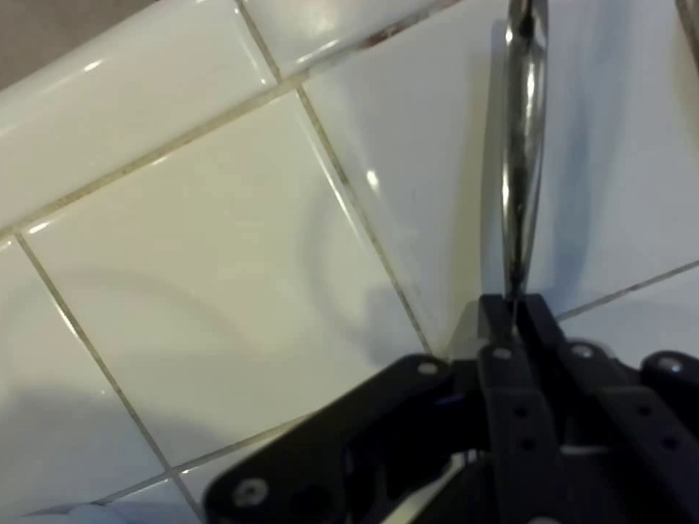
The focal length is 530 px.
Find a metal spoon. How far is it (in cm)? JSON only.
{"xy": [527, 20], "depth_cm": 14.8}
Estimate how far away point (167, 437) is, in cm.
20.4
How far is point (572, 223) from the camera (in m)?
0.173
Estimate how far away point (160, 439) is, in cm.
20.5
